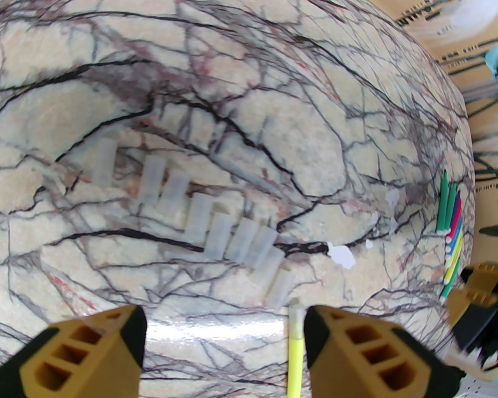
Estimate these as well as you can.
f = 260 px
Give the vertical distance between the gripper's pointing direction and the yellow pen at (x=294, y=350) in the hand-mounted camera view. Give it in millimeters. A rough figure will do. Answer in a sentence.
You need 156 millimetres down.

How far ahead along the tool axis is the yellow pen at (x=294, y=350) from the TCP in millimeters? A rough figure will do. Tell me briefly.
54 millimetres from the fingertips.

Relative to where the hand is now, is the yellow pen at (x=294, y=350) left or right? Tell me briefly.
Right, I think.

